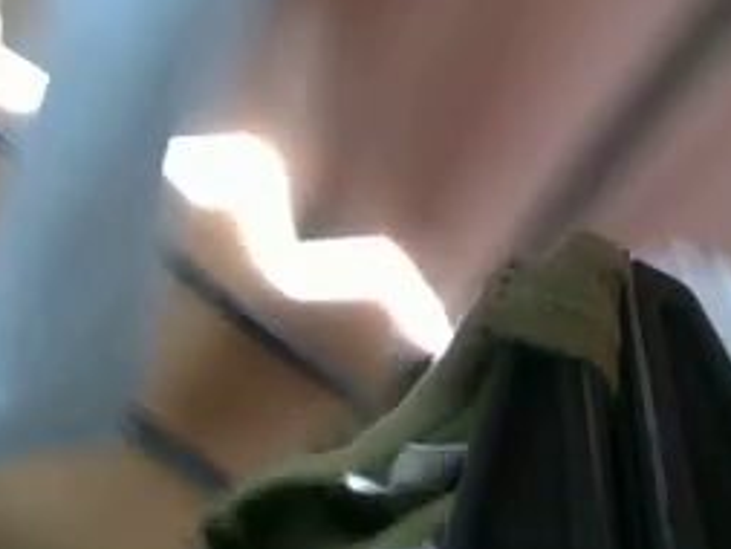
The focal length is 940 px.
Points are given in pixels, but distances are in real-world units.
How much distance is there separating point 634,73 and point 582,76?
0.135 feet

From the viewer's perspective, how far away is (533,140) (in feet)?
2.604

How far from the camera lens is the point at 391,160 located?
0.895 metres

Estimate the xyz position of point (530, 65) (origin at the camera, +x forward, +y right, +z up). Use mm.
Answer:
(742, 132, 166)

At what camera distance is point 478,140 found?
32.47 inches

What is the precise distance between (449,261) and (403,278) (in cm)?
6.1

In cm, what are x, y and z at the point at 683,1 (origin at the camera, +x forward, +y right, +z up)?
(64.3, 22.4, 19.3)

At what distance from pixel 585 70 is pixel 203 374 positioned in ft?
1.429

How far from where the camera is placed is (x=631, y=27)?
677mm

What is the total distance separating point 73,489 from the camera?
0.804 m

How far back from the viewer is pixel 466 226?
91.8 centimetres

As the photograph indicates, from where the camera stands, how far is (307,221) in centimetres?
99.5

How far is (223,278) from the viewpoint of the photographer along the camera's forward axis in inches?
37.28

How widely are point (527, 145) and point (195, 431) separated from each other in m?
0.386

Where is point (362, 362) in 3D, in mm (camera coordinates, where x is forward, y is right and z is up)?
(946, 1, -89)

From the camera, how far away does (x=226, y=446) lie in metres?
0.864
